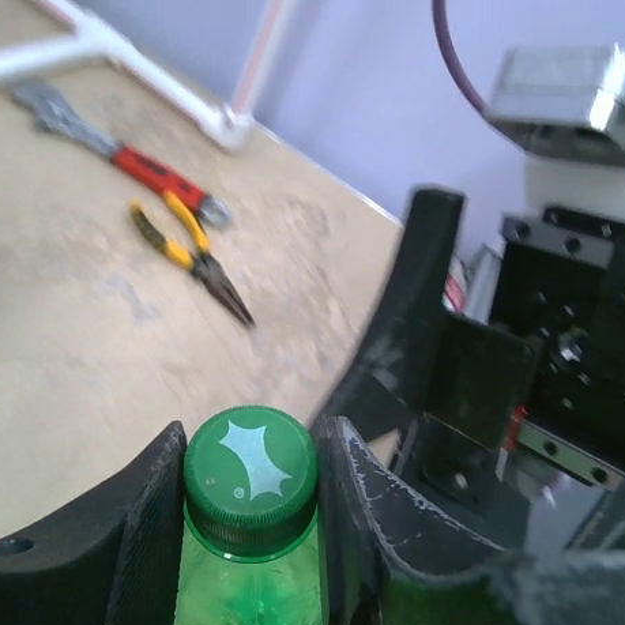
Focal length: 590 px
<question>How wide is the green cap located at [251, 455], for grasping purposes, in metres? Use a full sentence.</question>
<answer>The breadth of the green cap located at [251, 455] is about 0.027 m.</answer>
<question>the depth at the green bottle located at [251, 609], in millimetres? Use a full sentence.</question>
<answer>The camera sees the green bottle located at [251, 609] at a depth of 128 mm.</answer>
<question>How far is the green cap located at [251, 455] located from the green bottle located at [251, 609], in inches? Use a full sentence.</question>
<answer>From the green cap located at [251, 455] to the green bottle located at [251, 609] it is 1.4 in.</answer>
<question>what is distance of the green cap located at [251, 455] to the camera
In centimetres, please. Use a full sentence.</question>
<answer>The camera sees the green cap located at [251, 455] at a depth of 12.2 cm.</answer>
